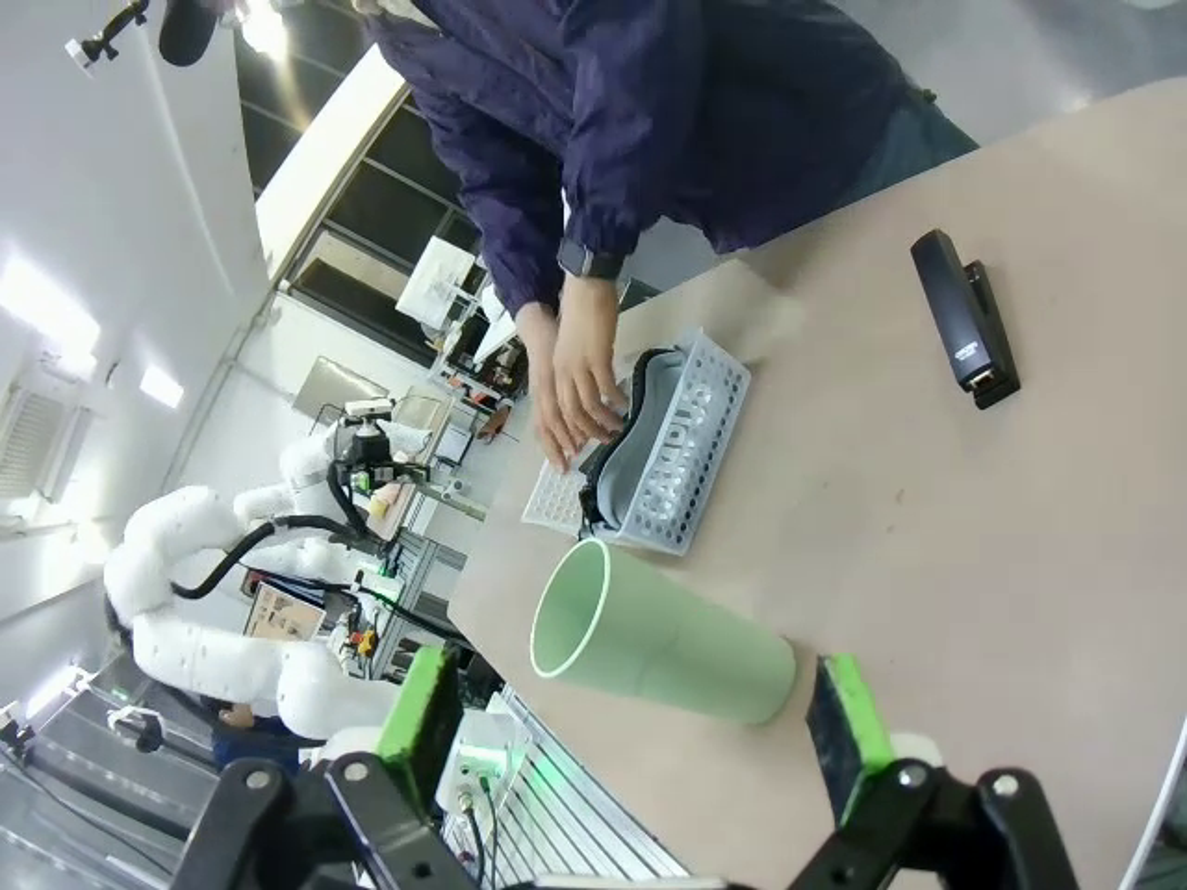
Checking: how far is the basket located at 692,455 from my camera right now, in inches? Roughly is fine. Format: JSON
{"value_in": 24}
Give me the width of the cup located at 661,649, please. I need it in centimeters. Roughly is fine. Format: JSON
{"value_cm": 7}
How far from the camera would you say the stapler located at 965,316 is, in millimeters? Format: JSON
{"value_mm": 354}
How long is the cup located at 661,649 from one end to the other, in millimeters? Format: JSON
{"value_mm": 173}
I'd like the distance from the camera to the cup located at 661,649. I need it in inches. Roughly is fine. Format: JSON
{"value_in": 14}
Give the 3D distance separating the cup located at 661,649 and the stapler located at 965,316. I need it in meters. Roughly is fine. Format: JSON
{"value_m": 0.27}
